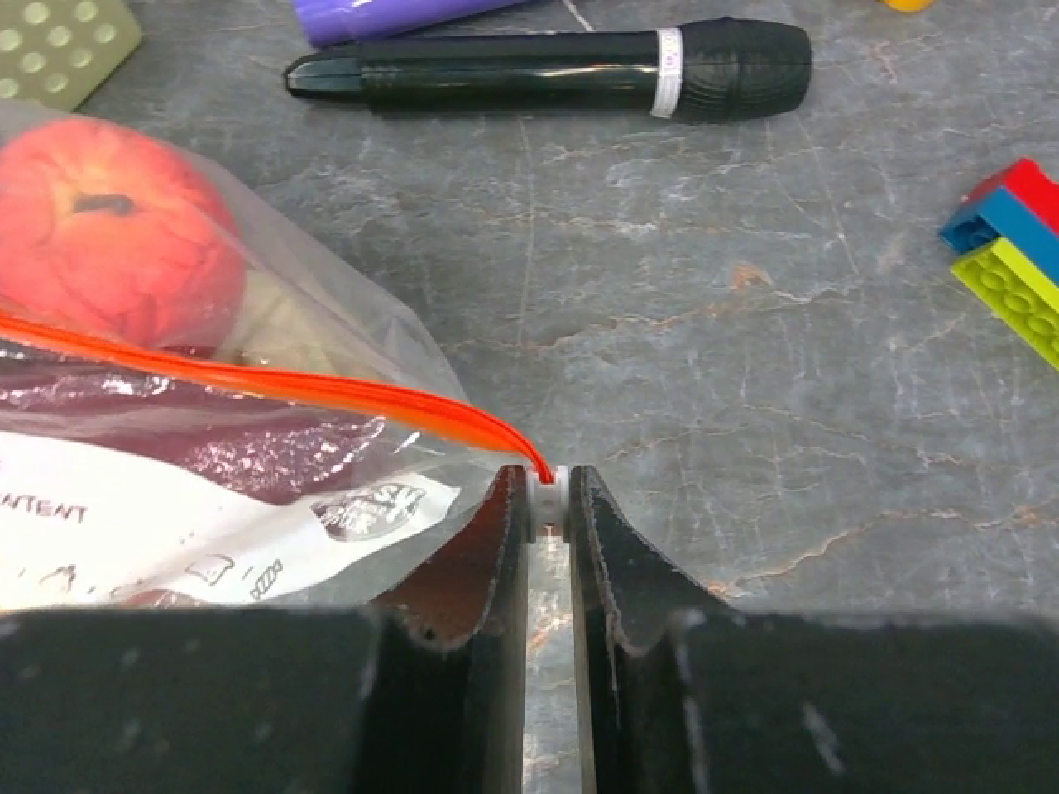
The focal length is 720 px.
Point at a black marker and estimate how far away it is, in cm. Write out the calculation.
Location: (720, 70)
Endpoints: (287, 70), (809, 70)
Size in the image = 809 − 287 = 522 px
Real size ≈ 23.1 cm
Depth = focal length × real size ÷ size in the image = 720 × 23.1 ÷ 522 = 31.9 cm
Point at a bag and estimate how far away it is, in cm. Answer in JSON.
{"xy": [169, 422], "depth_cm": 16.0}
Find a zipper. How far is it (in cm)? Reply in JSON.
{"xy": [452, 420], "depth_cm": 15.7}
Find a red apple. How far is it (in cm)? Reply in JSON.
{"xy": [96, 227], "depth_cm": 16.4}
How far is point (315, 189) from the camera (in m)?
0.329
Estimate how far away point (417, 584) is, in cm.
8.6
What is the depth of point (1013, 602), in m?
0.341
